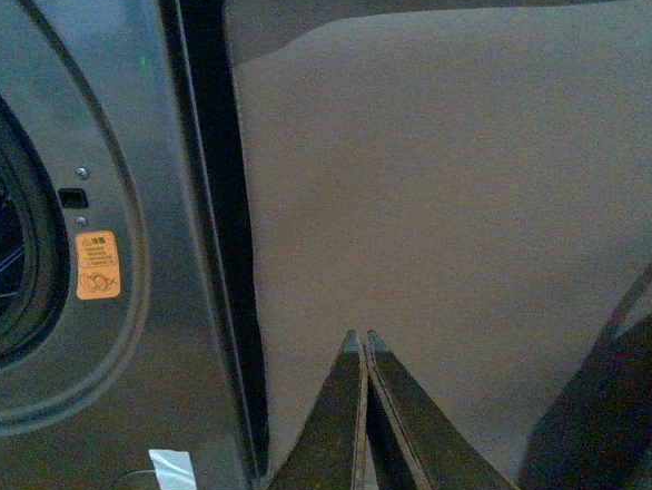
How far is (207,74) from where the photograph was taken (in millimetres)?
289

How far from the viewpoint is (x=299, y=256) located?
0.34 meters

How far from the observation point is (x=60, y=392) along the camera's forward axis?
410 millimetres

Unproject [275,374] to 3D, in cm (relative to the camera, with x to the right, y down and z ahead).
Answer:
(-4.7, 12.1, 41.3)

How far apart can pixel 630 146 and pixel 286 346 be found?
296 millimetres

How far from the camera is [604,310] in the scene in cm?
35.0

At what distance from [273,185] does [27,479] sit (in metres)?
0.46

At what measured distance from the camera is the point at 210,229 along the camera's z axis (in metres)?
0.33

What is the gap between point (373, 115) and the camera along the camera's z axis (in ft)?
0.92

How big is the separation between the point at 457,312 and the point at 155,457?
0.34 metres

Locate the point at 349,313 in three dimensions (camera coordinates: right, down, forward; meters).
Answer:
(0.019, 0.056, 0.365)

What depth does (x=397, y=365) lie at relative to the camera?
8.4 cm

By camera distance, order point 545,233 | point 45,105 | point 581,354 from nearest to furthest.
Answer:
1. point 45,105
2. point 545,233
3. point 581,354

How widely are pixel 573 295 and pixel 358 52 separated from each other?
243 millimetres

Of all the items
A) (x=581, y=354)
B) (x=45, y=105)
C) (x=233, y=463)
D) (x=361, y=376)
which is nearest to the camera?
(x=361, y=376)

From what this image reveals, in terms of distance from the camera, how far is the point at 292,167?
304 mm

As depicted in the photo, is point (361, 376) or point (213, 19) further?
point (213, 19)

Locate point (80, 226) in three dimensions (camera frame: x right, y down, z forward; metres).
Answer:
(-0.182, -0.014, 0.321)

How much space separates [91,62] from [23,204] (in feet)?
0.41

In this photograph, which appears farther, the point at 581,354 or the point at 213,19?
the point at 581,354

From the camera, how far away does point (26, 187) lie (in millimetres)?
308

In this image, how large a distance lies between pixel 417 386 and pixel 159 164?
262mm

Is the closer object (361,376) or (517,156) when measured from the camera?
(361,376)
